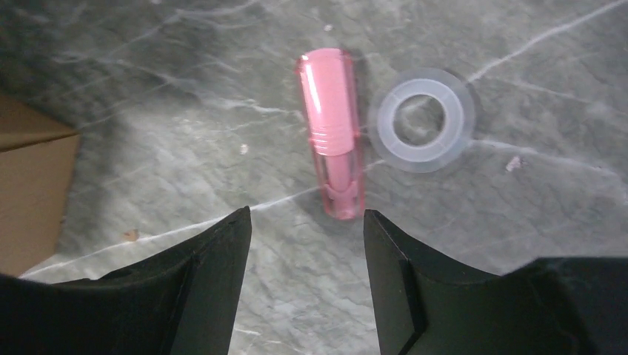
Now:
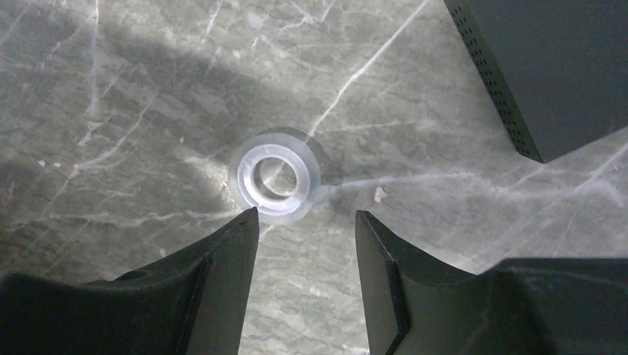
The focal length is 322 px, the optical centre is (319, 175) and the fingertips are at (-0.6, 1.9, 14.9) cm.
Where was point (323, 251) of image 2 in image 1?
[427, 203]
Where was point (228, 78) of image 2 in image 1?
out of view
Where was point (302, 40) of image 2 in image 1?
out of view
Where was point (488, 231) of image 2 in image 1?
[597, 234]
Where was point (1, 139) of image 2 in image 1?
out of view
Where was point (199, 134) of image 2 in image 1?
[352, 28]
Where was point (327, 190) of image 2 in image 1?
[464, 142]
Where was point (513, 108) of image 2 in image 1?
out of view
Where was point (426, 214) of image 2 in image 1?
[548, 198]
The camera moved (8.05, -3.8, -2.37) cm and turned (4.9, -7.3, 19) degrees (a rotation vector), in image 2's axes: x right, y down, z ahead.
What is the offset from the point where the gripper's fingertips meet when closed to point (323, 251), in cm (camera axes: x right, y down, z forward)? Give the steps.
In image 1: (427, 203)
Lens distortion: small
Without the rotation = (427, 203) rotated by (-4.9, 7.3, -19) degrees = (483, 187)
Disparity in x = 483 − 323 = 160 px
Pixels from centre = 483 − 319 = 164 px
Depth = (focal length × move right − pixels from centre × move ahead) / disparity = (322 × 8.05 − 164 × (-2.37)) / 160 = (2592.1 − (-388.68)) / 160 = 2980.78 / 160 = 18.6 cm
Right of the camera = (x − centre x) × depth / focal length = (323 − 319) × 18.6 / 322 = 0.2 cm
Down from the camera = (y − centre y) × depth / focal length = (251 − 175) × 18.6 / 322 = 4.4 cm
From the fingertips = (right, down, depth) − fingertips = (0.2, 4.4, 18.6) − (-0.6, 1.9, 14.9) = (0.8, 2.5, 3.7) cm
Is that point where the fingertips would close? no
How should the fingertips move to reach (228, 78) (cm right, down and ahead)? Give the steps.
In image 1: out of view, so can't triangulate
Depth ≈ 16.9 cm
Right of the camera = (x − centre x) × depth / focal length = (228 − 319) × 16.9 / 322 = -4.8 cm
Down from the camera = (y − centre y) × depth / focal length = (78 − 175) × 16.9 / 322 = -5.1 cm
From the fingertips = (right, down, depth) − fingertips = (-4.8, -5.1, 16.9) − (-0.6, 1.9, 14.9) = (-4.2, -7.0, 2.0) cm
Is that point where the fingertips would close? no
